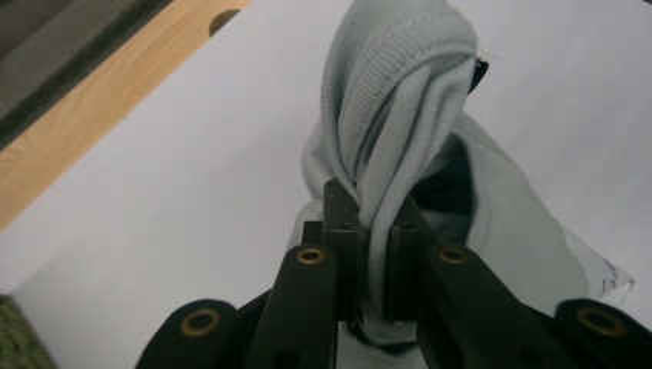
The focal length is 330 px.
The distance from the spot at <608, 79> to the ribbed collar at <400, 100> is 309mm.
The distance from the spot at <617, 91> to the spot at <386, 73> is 308mm.
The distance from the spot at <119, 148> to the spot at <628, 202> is 430mm.
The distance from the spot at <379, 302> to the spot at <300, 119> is 235mm.
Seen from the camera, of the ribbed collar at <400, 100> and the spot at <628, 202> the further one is the spot at <628, 202>.
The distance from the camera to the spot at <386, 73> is 77mm.
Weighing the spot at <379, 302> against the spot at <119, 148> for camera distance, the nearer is the spot at <379, 302>.
